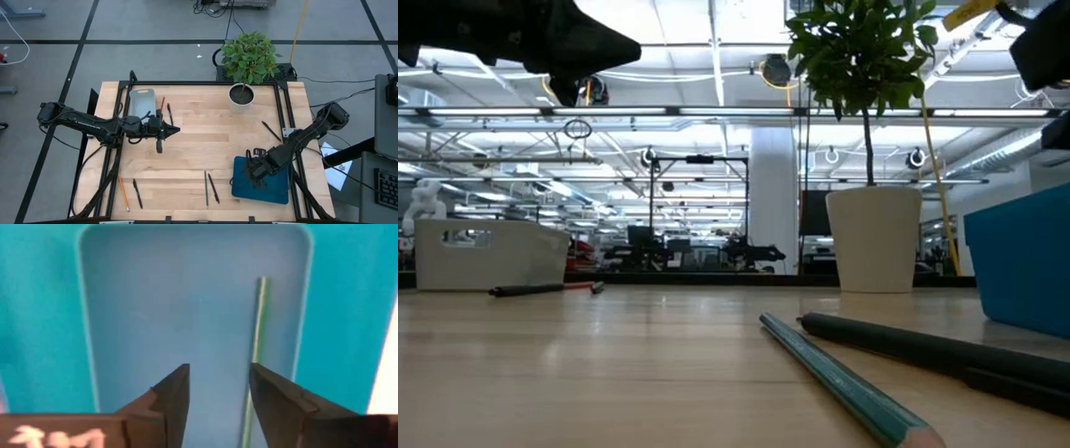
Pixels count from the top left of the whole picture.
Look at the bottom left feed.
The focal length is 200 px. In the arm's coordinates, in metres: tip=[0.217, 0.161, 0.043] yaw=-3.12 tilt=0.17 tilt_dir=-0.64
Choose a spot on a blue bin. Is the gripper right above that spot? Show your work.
Blue bin: pixel (124, 298)
Going straight down, the gripper lands at: (222, 346)
Gap right in the image ≈ -0.074 m
Gap up in the image ≈ 0.036 m
Image right, in the arm's axes = (cos(yaw), sin(yaw)) = (cos(-3.12), sin(-3.12)) = (-1.000, -0.022)
Image up, in the arm's axes = (-sin(yaw), cos(yaw)) = (0.022, -1.000)
Move = gap right * image right + gap up * image up = -0.074 * (-1.000, -0.022) + 0.036 * (0.022, -1.000) = (0.075, -0.034) m
New position = tip + move = (0.217, 0.161) + (0.075, -0.034) = (0.292, 0.127) m
Length of the move = sqrt(0.075^2 + (-0.034)^2) = 0.082 m
Lined up (within 0.02 m)? 0.082 >= 0.02, so no
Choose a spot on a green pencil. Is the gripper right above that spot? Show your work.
Green pencil: pixel (256, 336)
Going straight down, the gripper lands at: (222, 346)
Gap right in the image ≈ 0.025 m
Gap up in the image ≈ 0.008 m
Image right, in the arm's axes = (cos(yaw), sin(yaw)) = (cos(-3.12), sin(-3.12)) = (-1.000, -0.022)
Image up, in the arm's axes = (-sin(yaw), cos(yaw)) = (0.022, -1.000)
Move = gap right * image right + gap up * image up = 0.025 * (-1.000, -0.022) + 0.008 * (0.022, -1.000) = (-0.025, -0.009) m
New position = tip + move = (0.217, 0.161) + (-0.025, -0.009) = (0.192, 0.152) m
Length of the move = sqrt((-0.025)^2 + (-0.009)^2) = 0.027 m
Lined up (within 0.02 m)? 0.027 >= 0.02, so no
